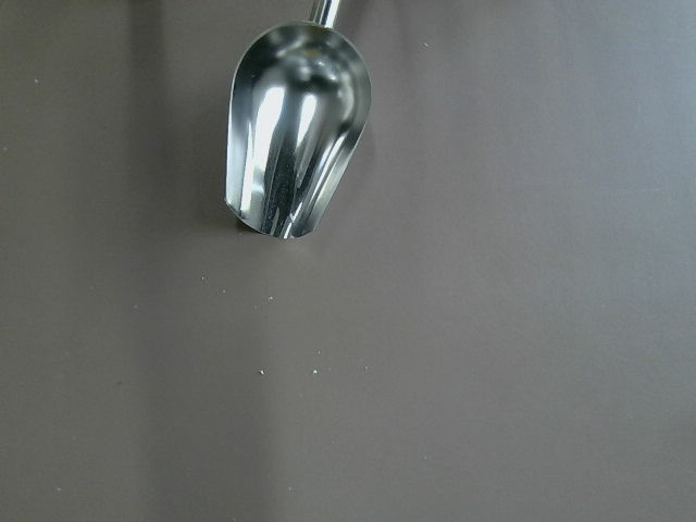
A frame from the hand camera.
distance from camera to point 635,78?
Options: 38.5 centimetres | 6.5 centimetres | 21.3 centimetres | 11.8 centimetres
38.5 centimetres

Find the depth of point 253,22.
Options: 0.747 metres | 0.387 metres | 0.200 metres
0.387 metres

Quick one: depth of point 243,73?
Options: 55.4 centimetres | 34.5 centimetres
34.5 centimetres

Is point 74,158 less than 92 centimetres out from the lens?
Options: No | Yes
Yes

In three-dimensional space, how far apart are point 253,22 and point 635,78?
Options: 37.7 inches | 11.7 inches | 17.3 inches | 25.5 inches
11.7 inches

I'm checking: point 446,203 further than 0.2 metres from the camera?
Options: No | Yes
Yes

